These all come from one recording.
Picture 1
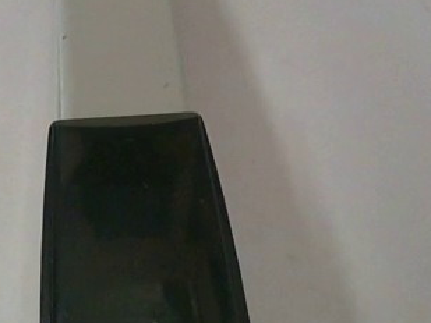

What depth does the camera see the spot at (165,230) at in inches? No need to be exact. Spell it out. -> Three inches.
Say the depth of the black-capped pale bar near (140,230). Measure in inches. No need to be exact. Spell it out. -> Three inches.
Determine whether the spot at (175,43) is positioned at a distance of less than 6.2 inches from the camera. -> Yes.
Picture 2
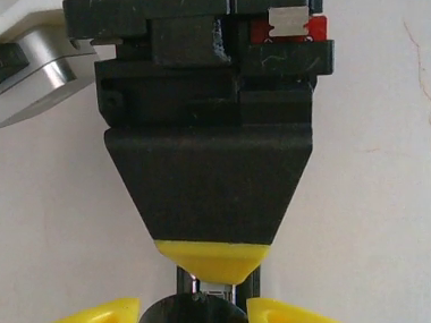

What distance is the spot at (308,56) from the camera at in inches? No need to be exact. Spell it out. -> Four inches.
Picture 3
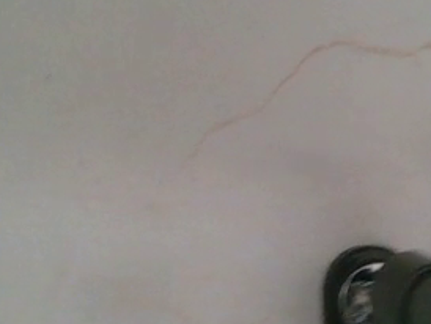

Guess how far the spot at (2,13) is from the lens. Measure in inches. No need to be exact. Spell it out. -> Nine inches.
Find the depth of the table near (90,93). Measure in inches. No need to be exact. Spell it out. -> Nine inches.
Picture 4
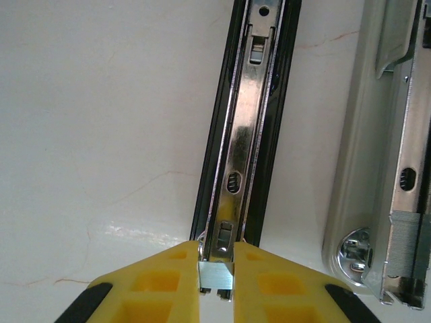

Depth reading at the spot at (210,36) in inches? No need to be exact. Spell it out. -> Five inches.
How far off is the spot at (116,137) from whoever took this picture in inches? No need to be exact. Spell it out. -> Six inches.
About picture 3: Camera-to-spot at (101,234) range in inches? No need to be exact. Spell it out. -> Eight inches.
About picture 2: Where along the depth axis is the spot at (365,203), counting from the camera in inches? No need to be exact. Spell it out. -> Eight inches.
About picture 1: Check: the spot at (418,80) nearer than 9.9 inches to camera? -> Yes.
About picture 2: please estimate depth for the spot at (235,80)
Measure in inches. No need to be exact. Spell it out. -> Five inches.
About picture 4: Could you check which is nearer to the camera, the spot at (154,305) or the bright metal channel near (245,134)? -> The spot at (154,305).
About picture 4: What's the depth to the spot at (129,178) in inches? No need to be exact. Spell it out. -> Six inches.
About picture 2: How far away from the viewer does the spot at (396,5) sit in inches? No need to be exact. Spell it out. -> Nine inches.
